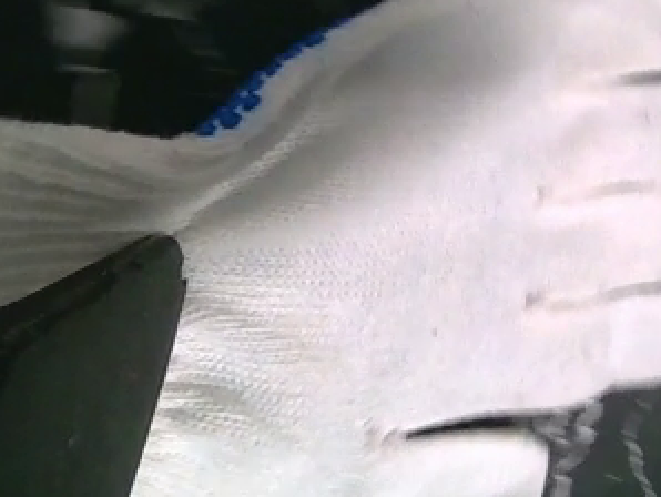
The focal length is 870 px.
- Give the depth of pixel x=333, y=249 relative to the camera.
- 16.8 centimeters
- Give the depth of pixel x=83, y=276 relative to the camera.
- 12.8 centimeters
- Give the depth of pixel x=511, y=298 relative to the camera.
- 20.2 centimeters
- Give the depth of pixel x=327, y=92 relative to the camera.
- 15.9 centimeters
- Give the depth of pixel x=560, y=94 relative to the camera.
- 19.4 centimeters
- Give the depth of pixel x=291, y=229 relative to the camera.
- 16.2 centimeters
